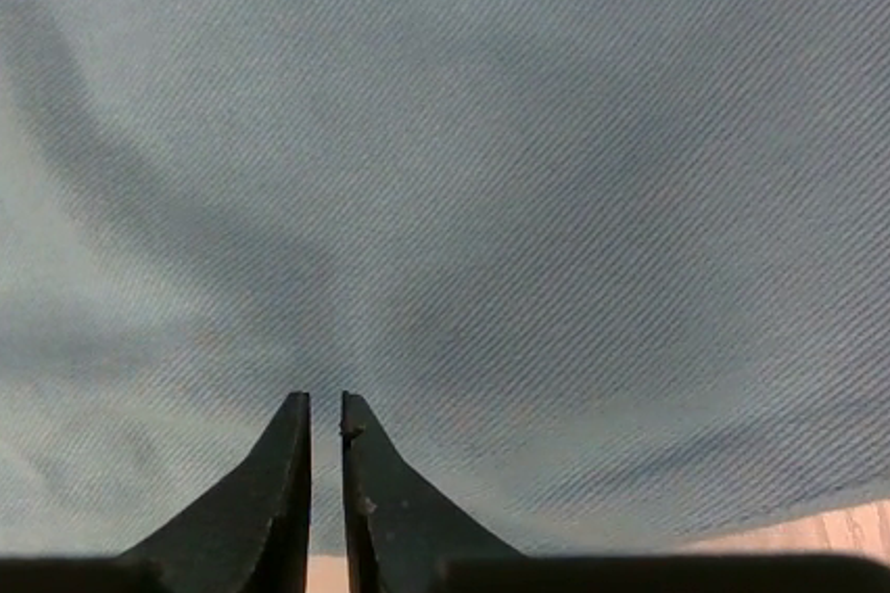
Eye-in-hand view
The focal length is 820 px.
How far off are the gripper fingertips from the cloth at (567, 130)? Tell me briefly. Something like 7.7 centimetres.
